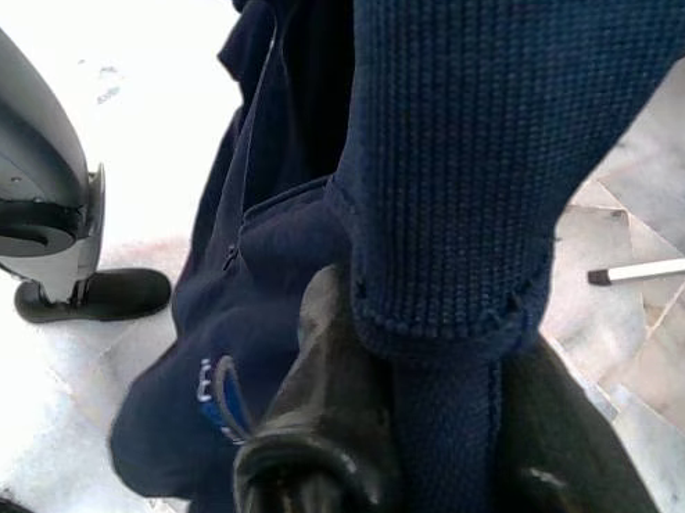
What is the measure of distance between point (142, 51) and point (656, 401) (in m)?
1.00

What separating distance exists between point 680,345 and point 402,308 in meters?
1.08

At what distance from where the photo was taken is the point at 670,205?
1.05m

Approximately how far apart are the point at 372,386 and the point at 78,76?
2.970 ft

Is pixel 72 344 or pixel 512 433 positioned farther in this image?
pixel 72 344

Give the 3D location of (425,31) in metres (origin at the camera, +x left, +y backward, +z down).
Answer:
(-0.008, -0.054, -0.022)

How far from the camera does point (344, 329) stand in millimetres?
69

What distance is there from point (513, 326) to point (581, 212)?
102.3 centimetres

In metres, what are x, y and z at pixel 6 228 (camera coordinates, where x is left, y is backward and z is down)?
(0.228, -0.369, -0.019)

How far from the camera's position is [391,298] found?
0.200 ft

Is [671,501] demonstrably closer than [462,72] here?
No

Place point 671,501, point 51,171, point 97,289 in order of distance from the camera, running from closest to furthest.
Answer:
point 51,171 < point 97,289 < point 671,501

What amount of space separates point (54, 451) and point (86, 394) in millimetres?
72

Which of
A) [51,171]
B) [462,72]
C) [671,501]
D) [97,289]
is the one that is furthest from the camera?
[671,501]

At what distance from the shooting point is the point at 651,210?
103.8 centimetres

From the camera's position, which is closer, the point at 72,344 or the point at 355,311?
the point at 355,311

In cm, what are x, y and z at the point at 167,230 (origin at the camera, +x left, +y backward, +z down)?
(24.9, -78.3, -3.7)

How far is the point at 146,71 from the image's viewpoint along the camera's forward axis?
2.807 ft

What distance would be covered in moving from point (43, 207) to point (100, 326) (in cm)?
37.8

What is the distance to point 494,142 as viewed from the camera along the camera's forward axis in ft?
0.18

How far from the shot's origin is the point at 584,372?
35.87 inches

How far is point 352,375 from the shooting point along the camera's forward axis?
0.06m

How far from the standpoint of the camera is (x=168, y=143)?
828 millimetres
